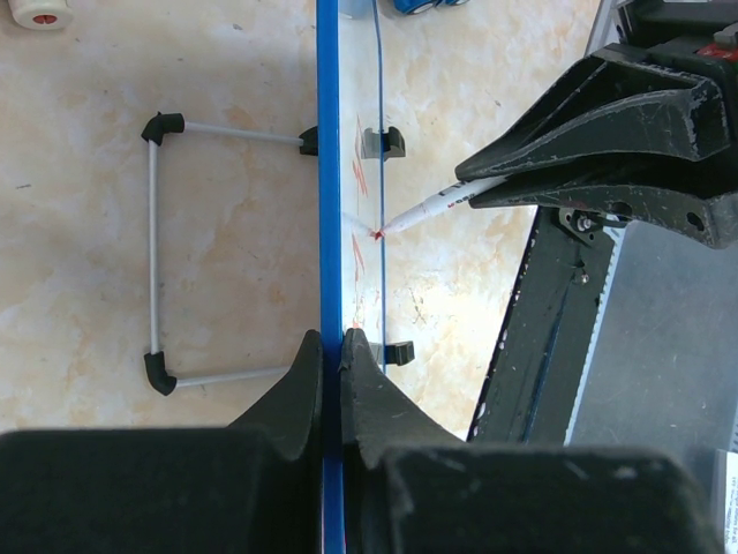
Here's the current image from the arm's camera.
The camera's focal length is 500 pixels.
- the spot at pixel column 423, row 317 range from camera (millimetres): 394
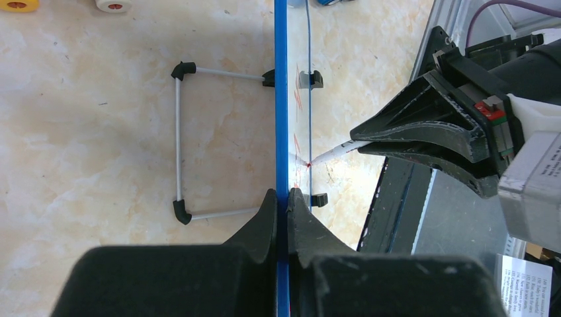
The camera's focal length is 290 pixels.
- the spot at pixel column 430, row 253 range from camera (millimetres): 509
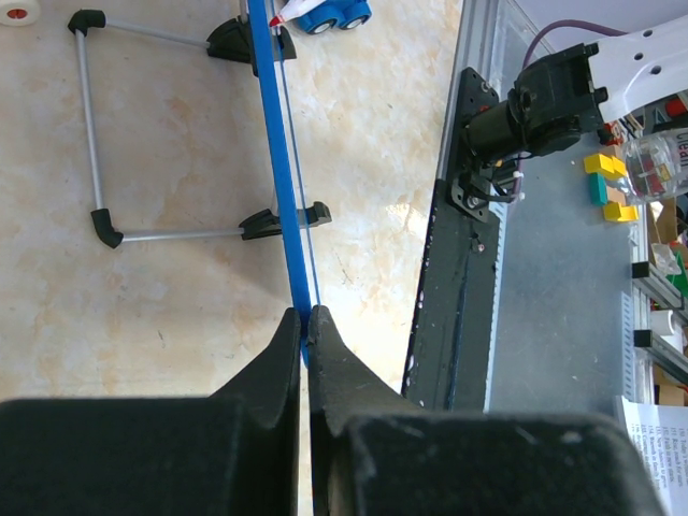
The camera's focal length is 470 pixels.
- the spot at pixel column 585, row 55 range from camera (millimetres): 448
